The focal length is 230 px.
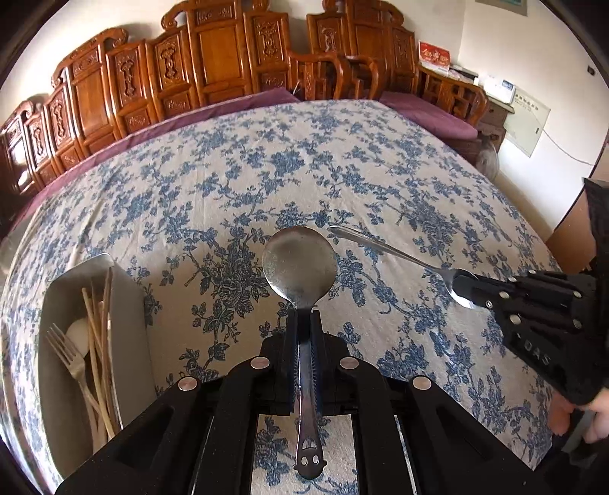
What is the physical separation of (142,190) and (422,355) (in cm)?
42.2

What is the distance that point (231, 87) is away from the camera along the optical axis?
860 millimetres

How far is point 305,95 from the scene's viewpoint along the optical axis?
0.810 m

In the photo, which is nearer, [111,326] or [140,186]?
[111,326]

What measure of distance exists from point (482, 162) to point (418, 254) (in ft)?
5.121

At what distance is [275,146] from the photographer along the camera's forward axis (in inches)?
13.82

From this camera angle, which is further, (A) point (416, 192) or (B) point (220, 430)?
(A) point (416, 192)

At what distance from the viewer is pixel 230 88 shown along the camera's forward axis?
86.1 centimetres

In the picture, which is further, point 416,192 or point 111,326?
point 416,192

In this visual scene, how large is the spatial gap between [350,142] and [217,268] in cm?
30.2

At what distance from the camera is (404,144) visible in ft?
1.219

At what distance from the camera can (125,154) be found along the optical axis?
394 millimetres

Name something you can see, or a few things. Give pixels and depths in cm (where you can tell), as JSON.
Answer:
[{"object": "fork", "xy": [69, 354]}, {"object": "white spoon", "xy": [78, 331]}, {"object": "grey utensil tray", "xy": [129, 324], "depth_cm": 14.5}, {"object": "large metal spoon", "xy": [300, 263], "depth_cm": 14.1}, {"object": "blue floral cloth", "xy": [267, 171], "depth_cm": 30.4}]

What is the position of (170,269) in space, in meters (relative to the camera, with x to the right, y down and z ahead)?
(-0.136, 0.010, 0.211)

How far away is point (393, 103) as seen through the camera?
0.794 metres

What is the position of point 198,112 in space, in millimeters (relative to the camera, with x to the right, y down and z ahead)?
(-467, -646, 806)

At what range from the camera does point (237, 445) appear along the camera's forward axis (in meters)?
0.044

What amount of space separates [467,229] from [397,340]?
18.4 centimetres
